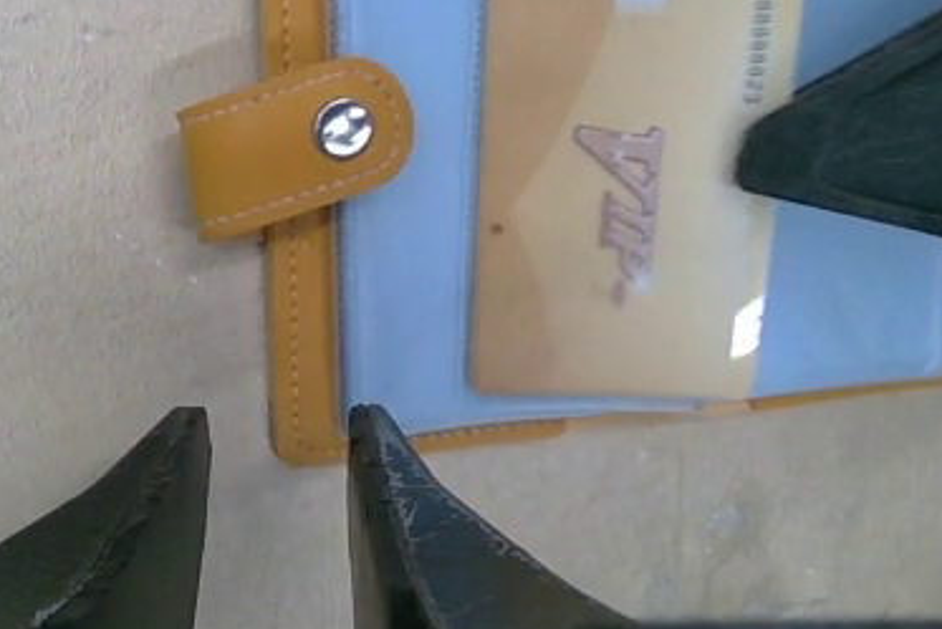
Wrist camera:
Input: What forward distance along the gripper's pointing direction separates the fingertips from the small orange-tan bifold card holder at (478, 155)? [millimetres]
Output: about 52 mm
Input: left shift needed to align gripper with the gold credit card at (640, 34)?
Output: no
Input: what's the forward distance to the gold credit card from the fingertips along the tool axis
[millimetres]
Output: about 65 mm
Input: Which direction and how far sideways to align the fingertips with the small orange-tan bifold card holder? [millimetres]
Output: 35 mm right
